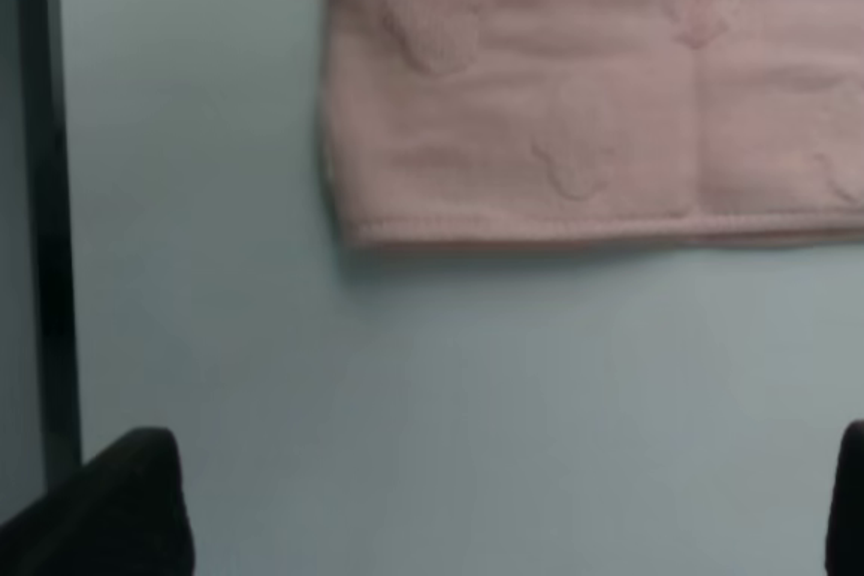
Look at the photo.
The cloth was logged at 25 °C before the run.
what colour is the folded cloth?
dusty pink
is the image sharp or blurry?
blurry, fairly soft
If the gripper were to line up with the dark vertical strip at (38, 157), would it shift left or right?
left
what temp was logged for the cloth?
The cloth was logged at 25 °C.
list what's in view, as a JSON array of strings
["folded cloth", "flat pale surface", "dark vertical strip", "two dark gripper fingers"]
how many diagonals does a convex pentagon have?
A convex pentagon has five diagonals.
